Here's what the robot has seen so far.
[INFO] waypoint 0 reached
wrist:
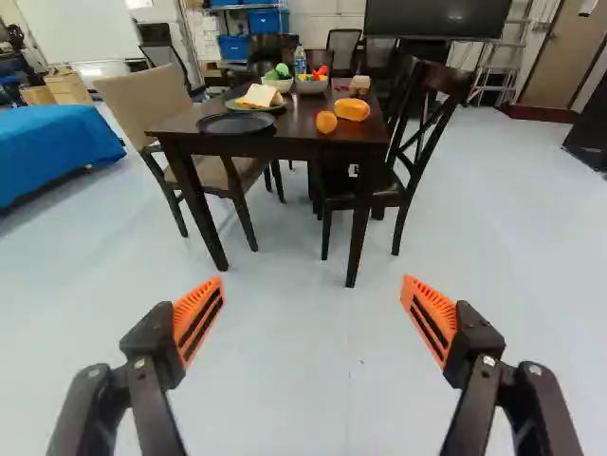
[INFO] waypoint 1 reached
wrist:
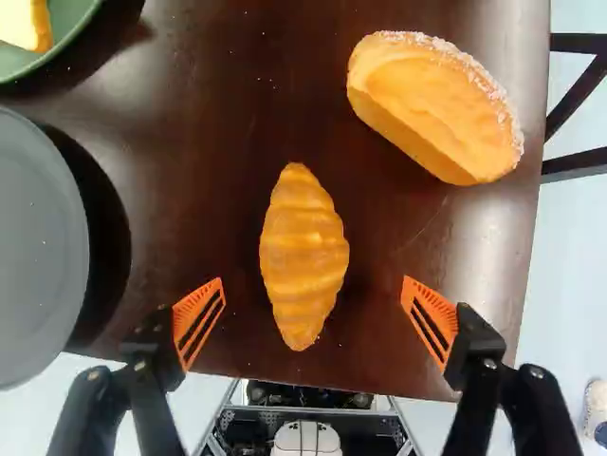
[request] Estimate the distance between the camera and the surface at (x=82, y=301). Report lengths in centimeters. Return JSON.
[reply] {"estimate_cm": 18}
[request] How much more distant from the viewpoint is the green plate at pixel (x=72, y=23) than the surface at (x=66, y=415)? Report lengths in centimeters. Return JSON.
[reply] {"estimate_cm": 10}
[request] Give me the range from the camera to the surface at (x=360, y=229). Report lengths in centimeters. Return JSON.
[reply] {"estimate_cm": 20}
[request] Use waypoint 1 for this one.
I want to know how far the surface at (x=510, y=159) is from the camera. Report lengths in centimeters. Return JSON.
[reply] {"estimate_cm": 15}
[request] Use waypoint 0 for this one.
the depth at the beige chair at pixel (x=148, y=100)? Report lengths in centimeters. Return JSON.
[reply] {"estimate_cm": 103}
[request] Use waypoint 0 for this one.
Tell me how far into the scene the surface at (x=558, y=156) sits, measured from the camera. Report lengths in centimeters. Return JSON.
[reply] {"estimate_cm": 232}
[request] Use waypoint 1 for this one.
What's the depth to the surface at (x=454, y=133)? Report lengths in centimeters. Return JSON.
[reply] {"estimate_cm": 15}
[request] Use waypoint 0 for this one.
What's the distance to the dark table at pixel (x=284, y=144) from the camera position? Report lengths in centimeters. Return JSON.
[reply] {"estimate_cm": 69}
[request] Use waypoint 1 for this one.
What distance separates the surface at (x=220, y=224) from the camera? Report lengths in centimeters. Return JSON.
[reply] {"estimate_cm": 20}
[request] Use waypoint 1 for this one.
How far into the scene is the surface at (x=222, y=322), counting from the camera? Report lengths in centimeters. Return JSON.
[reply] {"estimate_cm": 20}
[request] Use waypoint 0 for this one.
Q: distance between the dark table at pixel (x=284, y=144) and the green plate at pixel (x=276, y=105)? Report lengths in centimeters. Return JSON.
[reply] {"estimate_cm": 36}
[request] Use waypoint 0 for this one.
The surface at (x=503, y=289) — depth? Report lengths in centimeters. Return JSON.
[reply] {"estimate_cm": 110}
